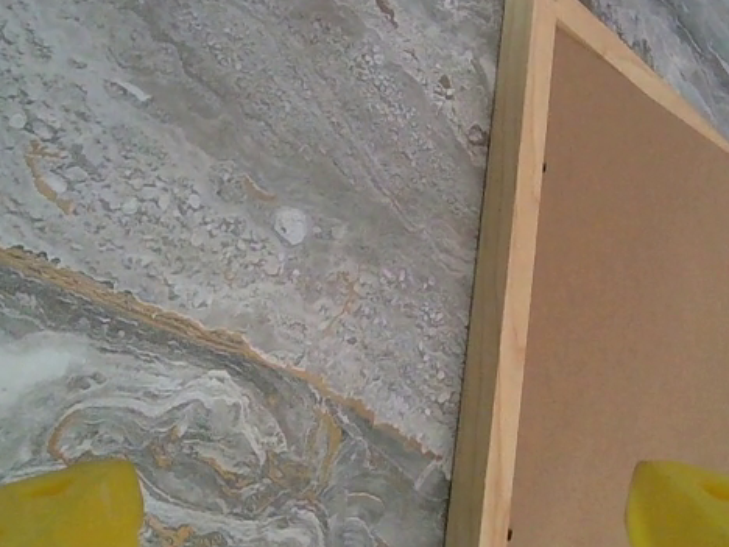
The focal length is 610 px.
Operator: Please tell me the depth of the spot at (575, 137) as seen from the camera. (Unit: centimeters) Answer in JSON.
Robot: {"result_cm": 24.4}
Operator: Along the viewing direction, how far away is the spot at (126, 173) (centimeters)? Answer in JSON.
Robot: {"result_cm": 14.2}
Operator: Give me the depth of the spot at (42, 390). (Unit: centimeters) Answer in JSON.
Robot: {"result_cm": 12.9}
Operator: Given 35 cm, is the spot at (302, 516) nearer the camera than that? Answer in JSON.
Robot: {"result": true}
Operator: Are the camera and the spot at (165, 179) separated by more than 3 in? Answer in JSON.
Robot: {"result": true}
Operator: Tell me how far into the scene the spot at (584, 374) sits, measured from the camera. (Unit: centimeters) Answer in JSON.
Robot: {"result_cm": 24.0}
